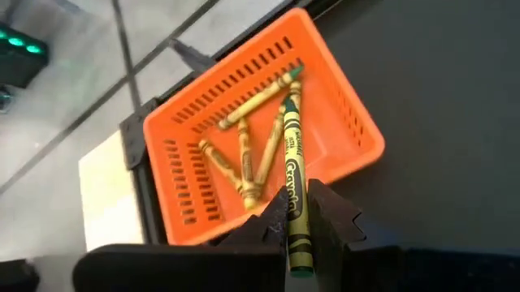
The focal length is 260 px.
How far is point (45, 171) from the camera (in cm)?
203.0
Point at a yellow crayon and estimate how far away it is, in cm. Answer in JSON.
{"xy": [288, 77], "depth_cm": 21.1}
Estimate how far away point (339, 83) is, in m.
0.147
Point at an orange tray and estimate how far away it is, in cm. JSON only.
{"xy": [203, 210], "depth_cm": 21.0}
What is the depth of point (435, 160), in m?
0.166
